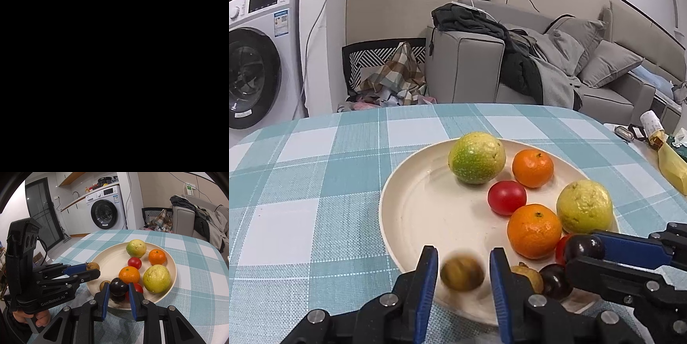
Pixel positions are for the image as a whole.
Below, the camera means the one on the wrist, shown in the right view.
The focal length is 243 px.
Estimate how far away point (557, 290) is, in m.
0.14
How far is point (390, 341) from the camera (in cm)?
6.3
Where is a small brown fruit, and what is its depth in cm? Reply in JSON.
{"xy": [461, 273], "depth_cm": 11.5}
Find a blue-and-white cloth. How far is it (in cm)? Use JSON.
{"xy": [292, 220], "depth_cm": 17.4}
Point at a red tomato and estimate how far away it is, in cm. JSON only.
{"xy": [506, 197], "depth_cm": 19.0}
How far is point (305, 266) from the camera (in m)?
0.14
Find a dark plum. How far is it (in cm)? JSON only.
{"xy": [555, 280], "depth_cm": 13.8}
